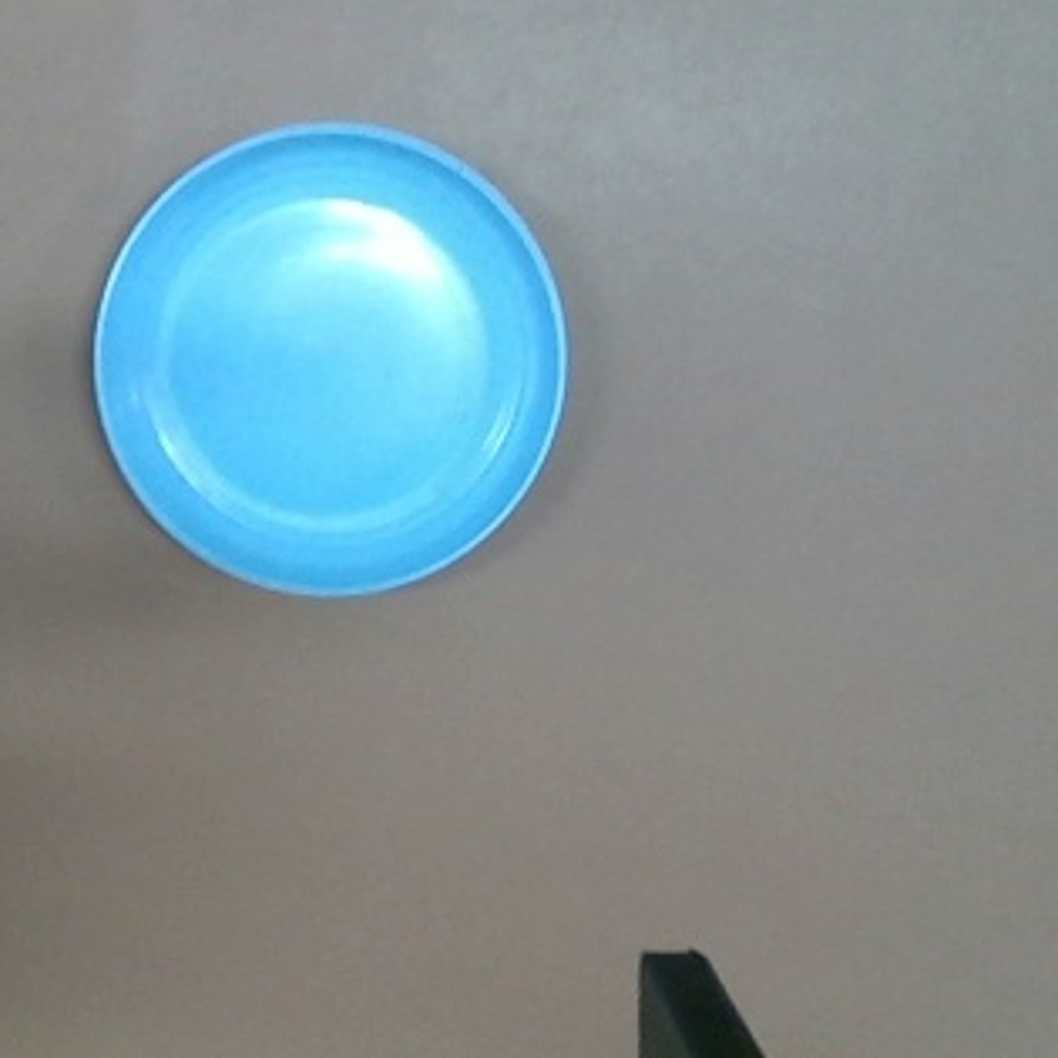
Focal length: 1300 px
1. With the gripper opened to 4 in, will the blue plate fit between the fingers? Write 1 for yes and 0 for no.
0
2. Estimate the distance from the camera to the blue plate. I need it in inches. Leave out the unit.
22.1
